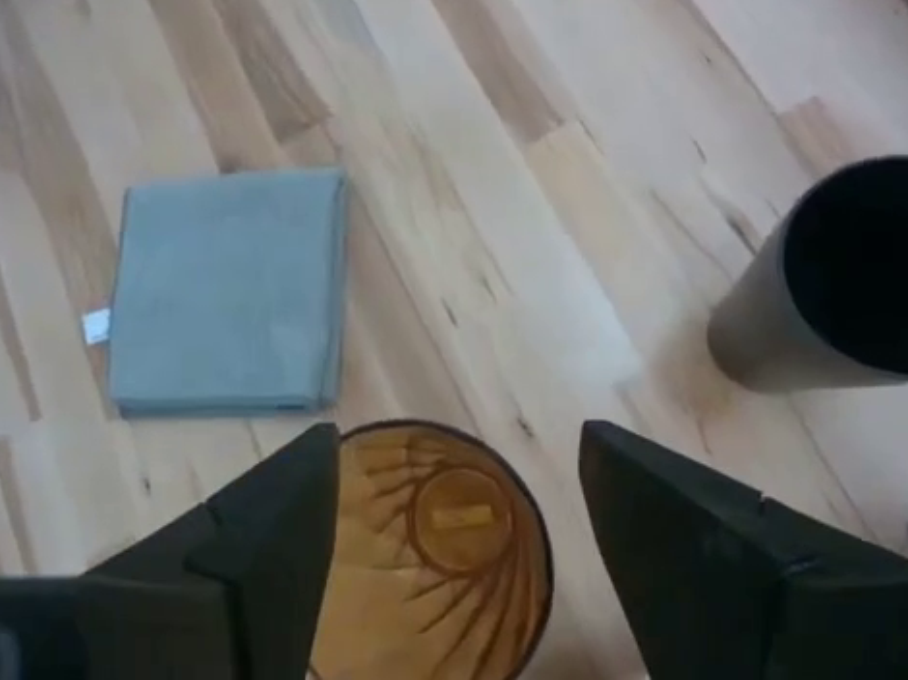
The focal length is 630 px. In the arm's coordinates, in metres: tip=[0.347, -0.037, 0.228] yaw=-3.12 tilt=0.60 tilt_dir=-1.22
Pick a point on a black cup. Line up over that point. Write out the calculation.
Black cup: at (872, 296)
Spot straight below the gripper: (514, 456)
Offset right in the picture ≈ 0.157 m
Offset up in the picture ≈ 0.067 m
Picture right, in the arm's axes = (cos(yaw), sin(yaw)) = (cos(-3.12), sin(-3.12)) = (-1.000, -0.022)
Picture up, in the arm's axes = (-sin(yaw), cos(yaw)) = (0.022, -1.000)
Move = offset right · picture right + offset up · picture up = 0.157 · (-1.000, -0.022) + 0.067 · (0.022, -1.000) = (-0.156, -0.070) m
Target = tip + move = (0.347, -0.037) + (-0.156, -0.070) = (0.191, -0.107) m
Length of the move = √((-0.156)² + (-0.070)²) = 0.171 m
Lined up before moving (within 0.02 m)? 0.171 ≥ 0.02, so no
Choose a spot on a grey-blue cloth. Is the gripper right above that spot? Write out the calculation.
Grey-blue cloth: at (232, 252)
Spot straight below the gripper: (514, 456)
Offset right in the picture ≈ -0.167 m
Offset up in the picture ≈ 0.124 m
Picture right, in the arm's axes = (cos(yaw), sin(yaw)) = (cos(-3.12), sin(-3.12)) = (-1.000, -0.022)
Picture up, in the arm's axes = (-sin(yaw), cos(yaw)) = (0.022, -1.000)
Move = offset right · picture right + offset up · picture up = -0.167 · (-1.000, -0.022) + 0.124 · (0.022, -1.000) = (0.170, -0.120) m
Target = tip + move = (0.347, -0.037) + (0.170, -0.120) = (0.517, -0.157) m
Length of the move = √(0.170² + (-0.120)²) = 0.208 m
Lined up (within 0.02 m)? 0.208 ≥ 0.02, so no
